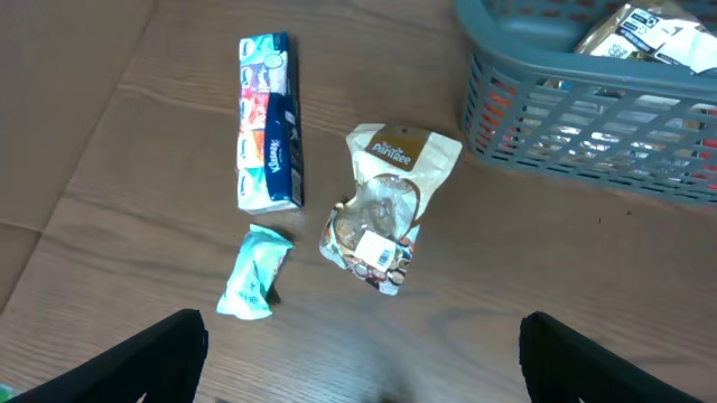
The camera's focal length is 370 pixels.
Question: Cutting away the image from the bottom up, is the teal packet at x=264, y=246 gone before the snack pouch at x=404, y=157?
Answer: yes

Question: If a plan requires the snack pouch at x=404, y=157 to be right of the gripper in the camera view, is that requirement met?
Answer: yes

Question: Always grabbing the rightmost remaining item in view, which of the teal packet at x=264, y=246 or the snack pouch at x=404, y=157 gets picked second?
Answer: the teal packet

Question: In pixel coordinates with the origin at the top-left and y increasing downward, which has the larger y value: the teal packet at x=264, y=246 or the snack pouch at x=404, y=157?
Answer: the teal packet

